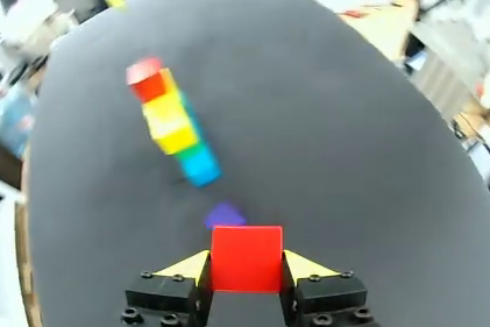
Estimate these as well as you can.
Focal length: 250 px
Does the red cube seen at column 246, row 251 sit sideways between the yellow cube seen at column 170, row 126 and the image's left edge?
A. yes
B. no
B
Nudge the red cube seen at column 246, row 251 a little leftward in the picture: are the yellow cube seen at column 170, row 126 and the red cube seen at column 246, row 251 then closer together or further apart?
A. closer together
B. further apart
A
If someone viewed this photo upside down, would the yellow cube seen at column 170, row 126 look lower than the red cube seen at column 246, row 251 to them?
A. yes
B. no
A
Someone says the red cube seen at column 246, row 251 is farther from the camera than the yellow cube seen at column 170, row 126. Are they right?
A. no
B. yes
A
